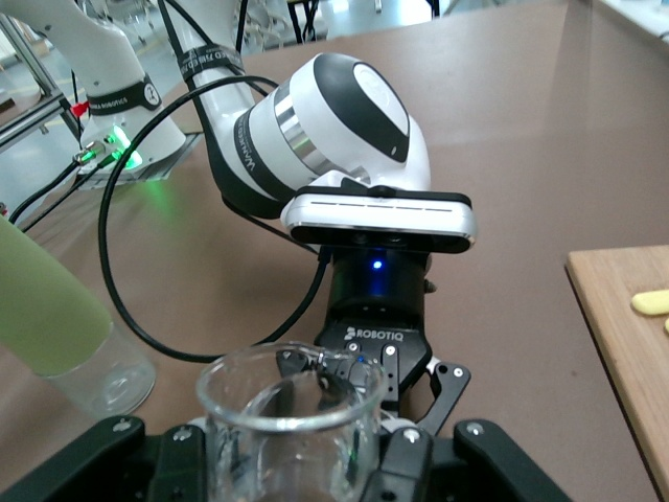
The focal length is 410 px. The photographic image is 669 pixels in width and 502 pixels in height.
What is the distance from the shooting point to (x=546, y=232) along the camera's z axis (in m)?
0.46

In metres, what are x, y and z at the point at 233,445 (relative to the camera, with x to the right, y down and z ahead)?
(-0.027, 0.050, 0.104)

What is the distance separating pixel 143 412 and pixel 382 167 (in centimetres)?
32.3

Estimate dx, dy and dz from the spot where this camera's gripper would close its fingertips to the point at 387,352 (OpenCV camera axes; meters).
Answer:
(0.043, 0.005, 0.099)

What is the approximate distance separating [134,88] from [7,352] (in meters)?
0.49

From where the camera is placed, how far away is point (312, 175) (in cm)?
32.4

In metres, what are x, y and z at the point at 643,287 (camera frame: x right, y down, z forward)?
(0.275, 0.031, 0.360)

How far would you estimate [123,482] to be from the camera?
0.10 m

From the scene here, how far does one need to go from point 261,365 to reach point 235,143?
0.24 metres

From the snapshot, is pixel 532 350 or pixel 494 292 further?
pixel 494 292

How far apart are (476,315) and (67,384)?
376mm

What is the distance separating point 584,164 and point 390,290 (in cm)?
42.7

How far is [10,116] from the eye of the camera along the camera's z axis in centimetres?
138.9

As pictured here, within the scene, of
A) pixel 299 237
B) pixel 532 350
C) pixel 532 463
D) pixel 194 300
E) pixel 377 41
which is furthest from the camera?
pixel 377 41

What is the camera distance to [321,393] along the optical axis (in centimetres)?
14.1

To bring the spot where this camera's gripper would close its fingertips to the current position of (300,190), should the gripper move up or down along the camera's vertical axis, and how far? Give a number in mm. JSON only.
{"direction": "up", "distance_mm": 101}

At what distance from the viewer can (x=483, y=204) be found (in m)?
0.52

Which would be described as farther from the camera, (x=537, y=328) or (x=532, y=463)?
(x=537, y=328)

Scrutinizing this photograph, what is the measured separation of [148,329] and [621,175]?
2.018ft

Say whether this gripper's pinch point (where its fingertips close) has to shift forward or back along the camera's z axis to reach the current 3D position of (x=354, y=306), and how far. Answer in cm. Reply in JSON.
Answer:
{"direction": "forward", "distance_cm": 11.7}

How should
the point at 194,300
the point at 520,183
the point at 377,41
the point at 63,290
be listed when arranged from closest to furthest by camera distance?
the point at 63,290 → the point at 194,300 → the point at 520,183 → the point at 377,41

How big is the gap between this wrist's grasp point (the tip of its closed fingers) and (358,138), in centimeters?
20.5

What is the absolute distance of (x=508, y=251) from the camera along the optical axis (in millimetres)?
451

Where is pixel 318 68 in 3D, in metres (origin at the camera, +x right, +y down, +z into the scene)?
(-0.014, -0.139, 0.304)

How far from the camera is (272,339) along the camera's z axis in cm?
34.7

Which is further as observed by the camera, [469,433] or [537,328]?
[537,328]

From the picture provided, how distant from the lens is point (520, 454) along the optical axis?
0.09m
